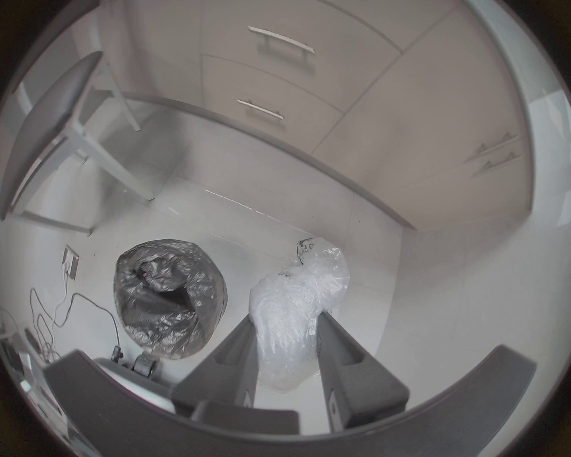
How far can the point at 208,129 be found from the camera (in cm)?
56.0

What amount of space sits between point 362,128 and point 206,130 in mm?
613

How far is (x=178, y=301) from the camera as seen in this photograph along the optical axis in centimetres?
27.0

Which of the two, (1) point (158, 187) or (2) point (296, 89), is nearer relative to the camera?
(2) point (296, 89)

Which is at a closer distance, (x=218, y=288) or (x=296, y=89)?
(x=218, y=288)

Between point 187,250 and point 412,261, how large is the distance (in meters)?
1.059

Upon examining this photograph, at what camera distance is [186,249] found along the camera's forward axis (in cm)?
28.8

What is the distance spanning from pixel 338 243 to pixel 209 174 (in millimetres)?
619

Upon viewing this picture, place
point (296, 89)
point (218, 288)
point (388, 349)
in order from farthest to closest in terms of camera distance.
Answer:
point (388, 349)
point (296, 89)
point (218, 288)

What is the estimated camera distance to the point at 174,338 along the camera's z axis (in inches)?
9.09

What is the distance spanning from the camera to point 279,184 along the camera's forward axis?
62.8 centimetres

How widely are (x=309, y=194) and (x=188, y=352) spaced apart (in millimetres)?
671

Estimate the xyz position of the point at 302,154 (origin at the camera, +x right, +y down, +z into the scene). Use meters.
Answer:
(0.077, -0.337, 0.650)

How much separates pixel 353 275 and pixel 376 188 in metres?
0.412

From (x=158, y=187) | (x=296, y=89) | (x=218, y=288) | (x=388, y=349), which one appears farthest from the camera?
(x=388, y=349)

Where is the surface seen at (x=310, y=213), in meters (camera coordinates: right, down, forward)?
(0.108, -0.067, 0.655)

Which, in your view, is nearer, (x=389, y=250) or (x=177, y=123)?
(x=177, y=123)

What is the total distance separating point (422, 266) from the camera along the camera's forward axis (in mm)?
666

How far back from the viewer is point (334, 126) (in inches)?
15.87

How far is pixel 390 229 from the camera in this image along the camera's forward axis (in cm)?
82.9

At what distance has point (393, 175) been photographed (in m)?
0.486

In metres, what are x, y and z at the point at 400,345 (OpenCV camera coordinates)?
(0.616, 0.615, 0.576)

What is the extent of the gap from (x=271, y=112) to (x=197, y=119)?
1.337ft
